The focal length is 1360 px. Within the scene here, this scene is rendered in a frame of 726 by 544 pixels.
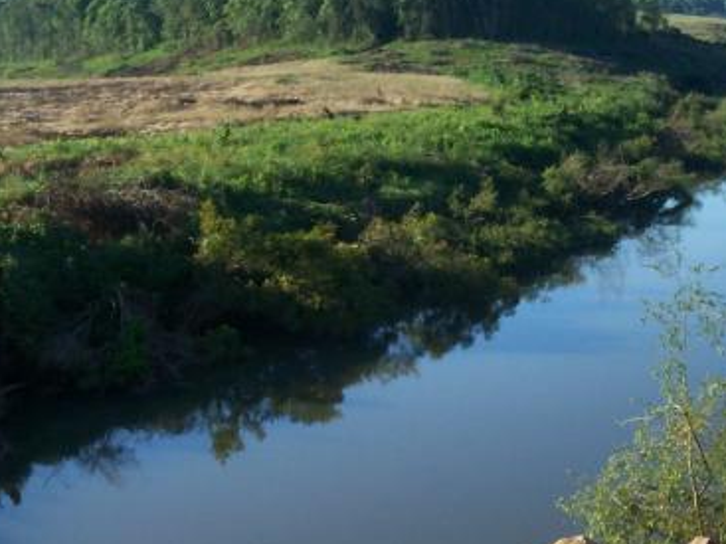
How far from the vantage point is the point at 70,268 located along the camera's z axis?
18381mm

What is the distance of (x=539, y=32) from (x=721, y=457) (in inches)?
2543

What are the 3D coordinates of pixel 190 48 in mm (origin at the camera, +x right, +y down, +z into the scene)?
(-9110, -11814, 72264)

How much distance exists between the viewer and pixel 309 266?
19.6m

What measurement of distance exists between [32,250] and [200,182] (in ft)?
15.8

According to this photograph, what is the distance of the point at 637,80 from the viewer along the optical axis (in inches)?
2116

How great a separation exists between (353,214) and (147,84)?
111 ft

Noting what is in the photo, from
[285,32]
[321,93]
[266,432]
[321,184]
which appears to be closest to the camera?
[266,432]

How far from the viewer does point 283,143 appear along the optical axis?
28.9m

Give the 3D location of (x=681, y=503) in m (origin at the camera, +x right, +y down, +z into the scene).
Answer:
(2.43, 1.76, 10.35)

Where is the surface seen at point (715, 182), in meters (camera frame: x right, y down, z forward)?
(9.31, -2.35, 36.20)

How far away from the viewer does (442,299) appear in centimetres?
2197

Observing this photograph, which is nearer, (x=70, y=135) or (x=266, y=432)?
(x=266, y=432)

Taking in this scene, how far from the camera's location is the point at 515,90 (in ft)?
141

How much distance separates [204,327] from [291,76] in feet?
114

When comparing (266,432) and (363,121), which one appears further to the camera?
(363,121)

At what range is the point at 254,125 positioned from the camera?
34.5m

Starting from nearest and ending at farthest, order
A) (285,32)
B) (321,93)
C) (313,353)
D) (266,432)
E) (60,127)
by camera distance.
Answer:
(266,432) < (313,353) < (60,127) < (321,93) < (285,32)

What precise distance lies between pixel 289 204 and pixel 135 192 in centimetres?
329

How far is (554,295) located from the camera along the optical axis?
23.4 meters

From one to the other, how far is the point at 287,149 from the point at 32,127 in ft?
38.0

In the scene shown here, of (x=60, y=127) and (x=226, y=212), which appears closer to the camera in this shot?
(x=226, y=212)

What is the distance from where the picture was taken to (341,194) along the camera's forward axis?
81.7ft
